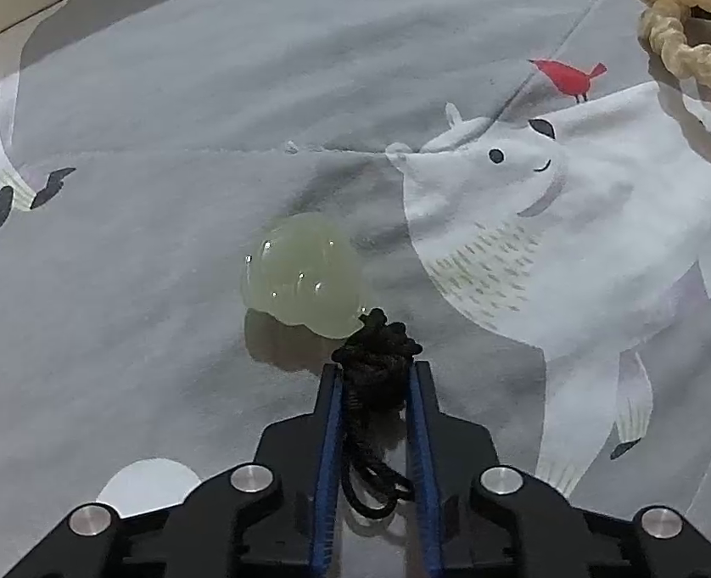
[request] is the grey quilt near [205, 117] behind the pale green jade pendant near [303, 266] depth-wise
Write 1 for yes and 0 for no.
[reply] 1
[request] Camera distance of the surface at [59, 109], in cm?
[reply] 15.2 cm
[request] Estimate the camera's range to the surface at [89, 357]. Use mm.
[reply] 130 mm
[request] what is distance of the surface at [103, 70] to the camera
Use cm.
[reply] 15.7 cm
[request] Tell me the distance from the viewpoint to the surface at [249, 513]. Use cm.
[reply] 7.2 cm
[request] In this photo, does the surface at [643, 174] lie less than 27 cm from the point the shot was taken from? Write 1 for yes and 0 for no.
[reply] 1
